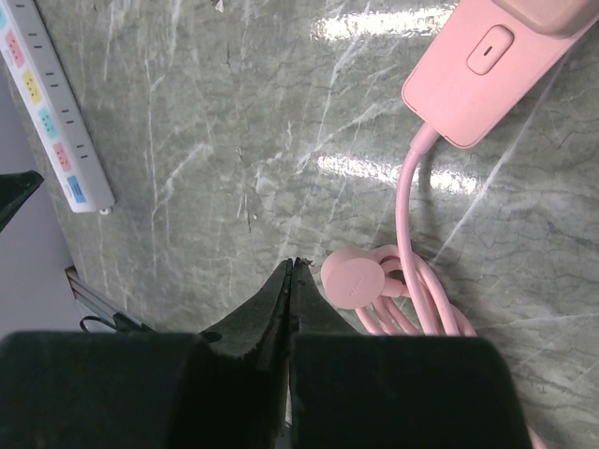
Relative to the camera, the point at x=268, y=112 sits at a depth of 0.263 m.
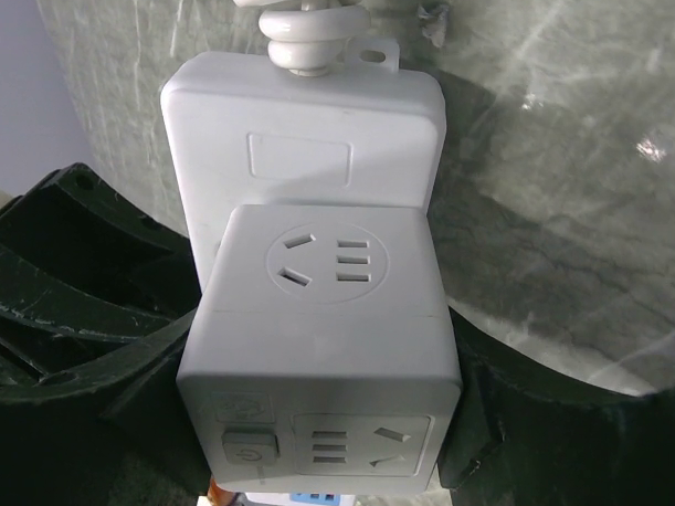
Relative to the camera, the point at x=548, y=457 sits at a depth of 0.056 m.
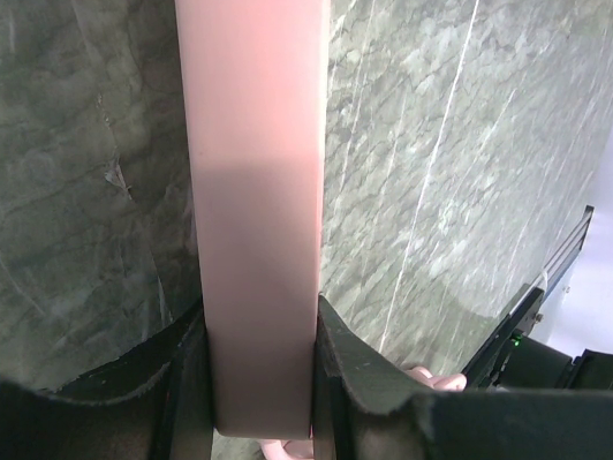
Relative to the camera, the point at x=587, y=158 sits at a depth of 0.523 m.
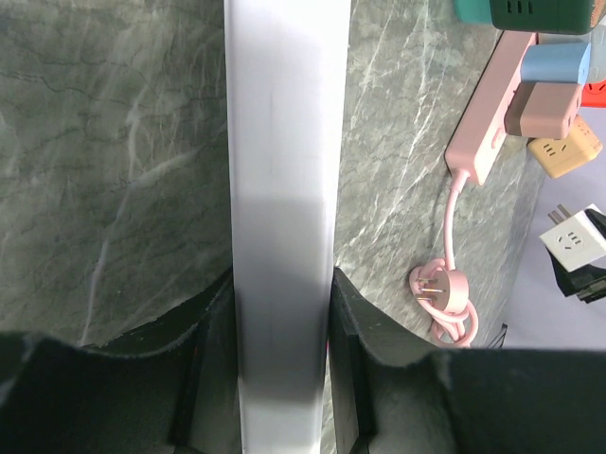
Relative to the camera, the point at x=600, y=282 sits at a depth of 0.469 m.
